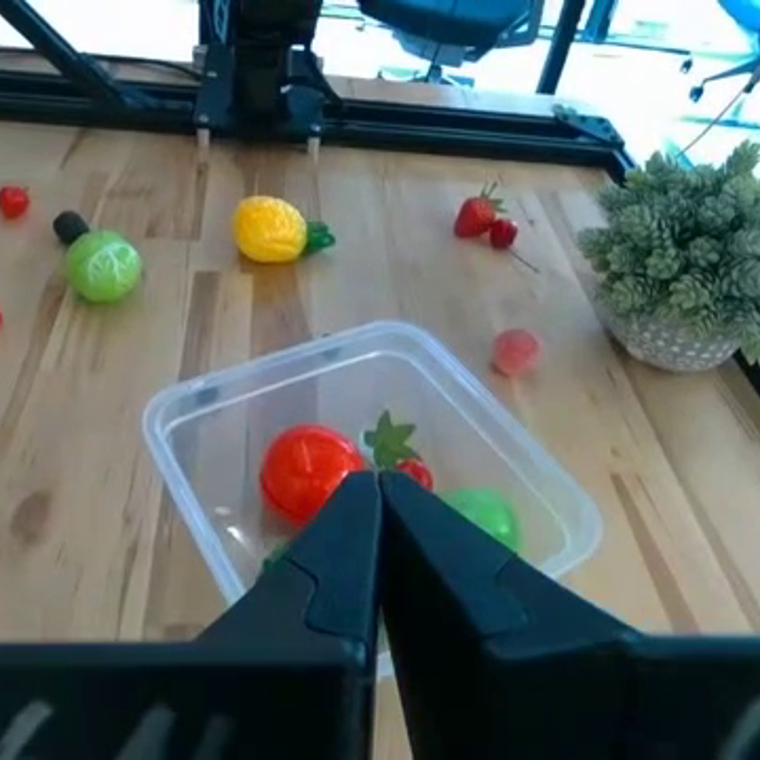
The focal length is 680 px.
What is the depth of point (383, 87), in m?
0.797
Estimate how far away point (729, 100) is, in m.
3.706
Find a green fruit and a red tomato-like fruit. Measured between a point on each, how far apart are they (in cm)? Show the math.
Green fruit: at (102, 262), depth ~ 45.8 cm
Red tomato-like fruit: at (313, 457), depth ~ 35.1 cm
Gap in the image plane ~ 18.6 cm
Depth gap = 45.8 - 35.1 = 10.7 cm
Distance = sqrt(gap in the image plane**2 + depth gap**2) = sqrt(18.6**2 + 10.7**2) = 21.5 cm
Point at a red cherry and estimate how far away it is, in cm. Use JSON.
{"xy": [13, 197], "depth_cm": 54.1}
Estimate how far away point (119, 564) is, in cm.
34.4
